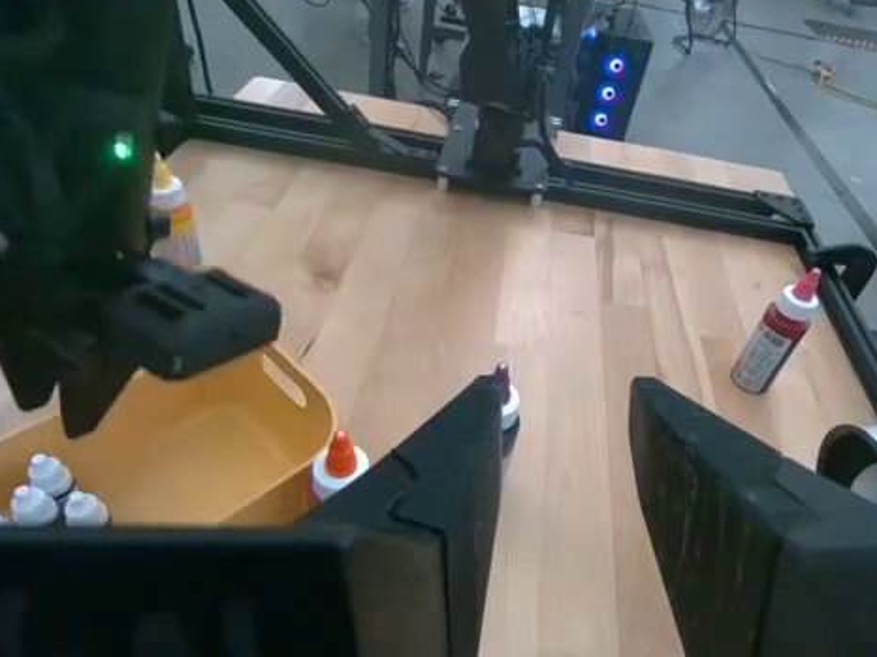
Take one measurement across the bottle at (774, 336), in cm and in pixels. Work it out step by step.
True size ~ 11.4 cm
Endpoints: (742, 386), (818, 272)
Size in the image = sqrt((818 - 742)**2 + (386 - 272)**2) = 137 px
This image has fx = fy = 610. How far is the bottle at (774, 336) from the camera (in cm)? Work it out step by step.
Distance from the camera = focal length * true size / size in the image = 610 * 11.4 / 137 = 50.8 cm
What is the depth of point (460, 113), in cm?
75.0
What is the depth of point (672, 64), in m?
3.880
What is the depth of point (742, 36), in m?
4.524
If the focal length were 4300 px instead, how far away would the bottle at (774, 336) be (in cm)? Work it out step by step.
Distance from the camera = focal length * true size / size in the image = 4300 * 11.4 / 137 = 357.8 cm
